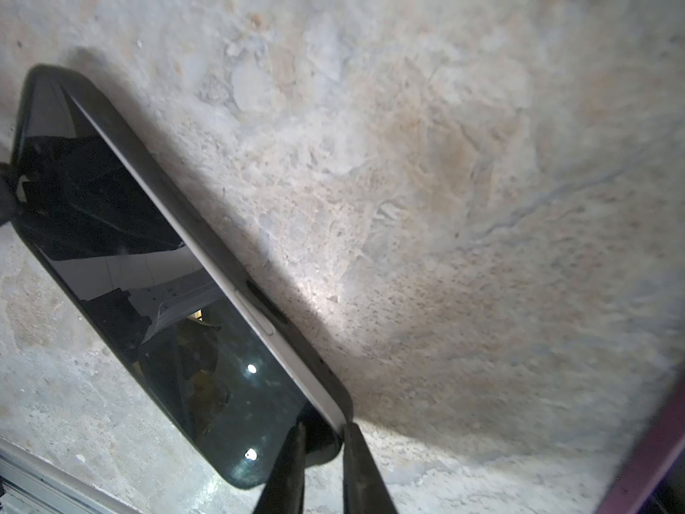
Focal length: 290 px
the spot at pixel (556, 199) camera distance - 0.07 m.
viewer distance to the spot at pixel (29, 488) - 0.20 m.
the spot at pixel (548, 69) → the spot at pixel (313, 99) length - 0.05 m.
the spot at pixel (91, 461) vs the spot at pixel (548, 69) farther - The spot at pixel (91, 461).
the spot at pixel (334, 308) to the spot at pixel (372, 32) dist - 0.07 m.
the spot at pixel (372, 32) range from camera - 0.07 m.
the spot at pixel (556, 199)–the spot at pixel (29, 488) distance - 0.37 m.
